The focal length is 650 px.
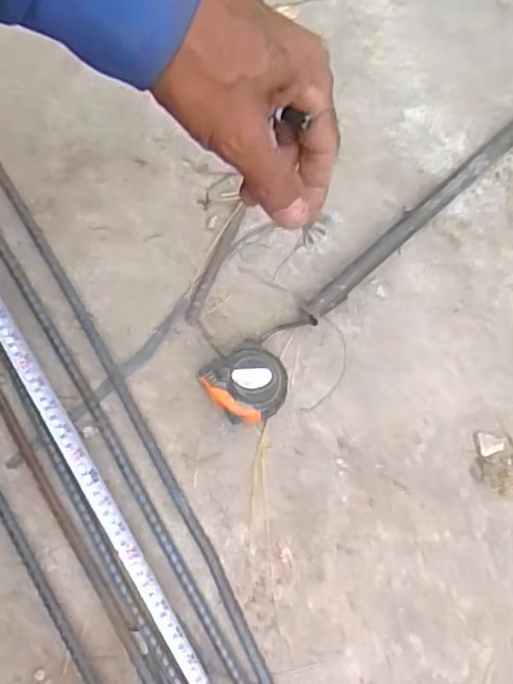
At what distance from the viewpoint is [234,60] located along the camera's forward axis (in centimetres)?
28.5

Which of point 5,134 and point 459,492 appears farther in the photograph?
point 5,134

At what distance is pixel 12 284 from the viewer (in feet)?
1.96

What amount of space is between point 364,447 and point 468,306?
0.17 m

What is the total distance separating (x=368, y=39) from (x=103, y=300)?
1.231 ft

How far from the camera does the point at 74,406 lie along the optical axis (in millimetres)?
584

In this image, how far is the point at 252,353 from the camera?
0.58m

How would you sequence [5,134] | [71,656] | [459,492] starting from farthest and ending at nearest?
[5,134], [459,492], [71,656]

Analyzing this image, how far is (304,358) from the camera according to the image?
24.30 inches

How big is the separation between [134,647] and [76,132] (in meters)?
0.49

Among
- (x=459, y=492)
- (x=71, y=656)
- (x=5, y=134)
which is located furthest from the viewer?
(x=5, y=134)

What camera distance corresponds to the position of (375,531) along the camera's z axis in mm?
569

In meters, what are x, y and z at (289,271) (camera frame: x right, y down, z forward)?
(0.032, -0.067, 0.644)

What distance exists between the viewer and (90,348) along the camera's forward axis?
1.979 feet

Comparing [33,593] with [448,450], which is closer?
[33,593]

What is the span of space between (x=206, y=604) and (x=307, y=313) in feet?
0.89

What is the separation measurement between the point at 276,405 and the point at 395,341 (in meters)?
0.14

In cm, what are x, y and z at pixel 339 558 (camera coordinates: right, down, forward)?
(7.4, 19.1, 56.1)

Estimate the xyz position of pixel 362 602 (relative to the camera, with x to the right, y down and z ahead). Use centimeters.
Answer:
(9.2, 22.7, 55.2)

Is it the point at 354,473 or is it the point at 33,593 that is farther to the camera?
the point at 354,473

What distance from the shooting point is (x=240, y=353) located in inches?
23.01

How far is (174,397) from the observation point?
0.60 meters

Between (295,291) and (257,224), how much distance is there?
0.08 metres
